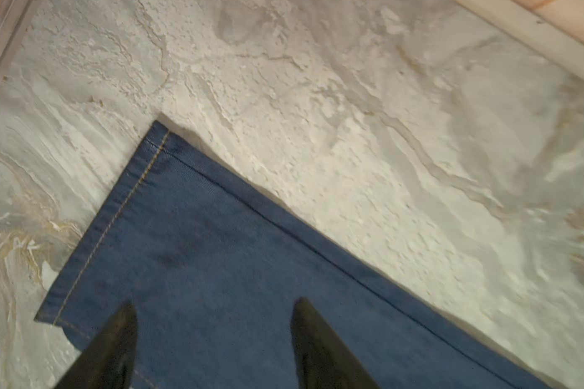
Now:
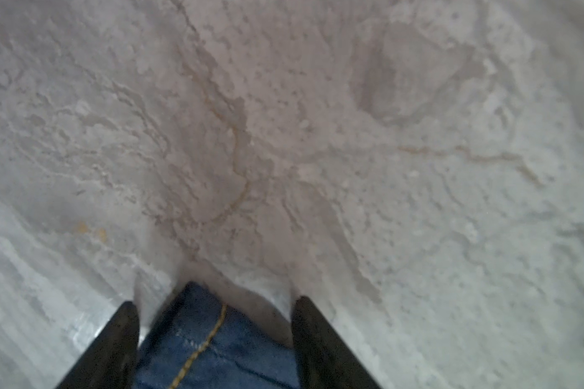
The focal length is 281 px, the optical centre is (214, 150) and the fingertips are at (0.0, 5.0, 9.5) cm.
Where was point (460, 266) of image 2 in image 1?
[269, 110]
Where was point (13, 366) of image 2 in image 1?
[56, 173]
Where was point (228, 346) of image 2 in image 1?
[171, 148]
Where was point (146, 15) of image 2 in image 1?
out of view
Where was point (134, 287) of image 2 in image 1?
[116, 128]
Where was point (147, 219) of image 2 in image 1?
[122, 94]
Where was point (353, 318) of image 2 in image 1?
[220, 139]
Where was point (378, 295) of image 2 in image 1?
[231, 126]
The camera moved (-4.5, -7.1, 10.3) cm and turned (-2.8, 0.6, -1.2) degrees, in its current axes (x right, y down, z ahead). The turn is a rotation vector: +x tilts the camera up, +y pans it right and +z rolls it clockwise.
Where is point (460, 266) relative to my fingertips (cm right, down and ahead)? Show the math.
In image 1: (269, 110)
Lens distortion: small
With the camera's turn undone = (269, 110) rotated by (2.8, -0.6, 1.2) degrees = (267, 97)
Disparity in x = 267 - 460 = -193 px
Pixels from centre = 267 - 214 = 53 px
Depth = (focal length * move right - pixels from centre * move ahead) / disparity = (281 * (-4.5) - 53 * 10.3) / (-193) = (-1264.5 - 545.9) / (-193) = -1810.4 / (-193) = 9.4 cm
Right of the camera ~ 8.3 cm
Down from the camera ~ 3.6 cm
From the fingertips = (right, down, depth) - fingertips = (8.3, 3.6, 9.4) - (0.0, 5.0, 9.5) = (8.3, -1.4, -0.1) cm
Between the fingers? no
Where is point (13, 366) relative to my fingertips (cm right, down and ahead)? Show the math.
In image 1: (56, 173)
Lens distortion: small
With the camera's turn undone = (56, 173) rotated by (2.8, -0.6, 1.2) degrees = (52, 156)
Disparity in y = 156 - 366 = -210 px
Pixels from centre = 156 - 150 = 6 px
Depth = (focal length * move down - pixels from centre * move ahead) / disparity = (281 * (-7.1) - 6 * 10.3) / (-210) = (-1995.1 - 61.8) / (-210) = -2056.9 / (-210) = 9.8 cm
Right of the camera ~ -7.0 cm
Down from the camera ~ 7.1 cm
From the fingertips = (right, down, depth) - fingertips = (-7.0, 7.1, 9.8) - (0.0, 5.0, 9.5) = (-7.0, 2.1, 0.3) cm
Between the fingers? no
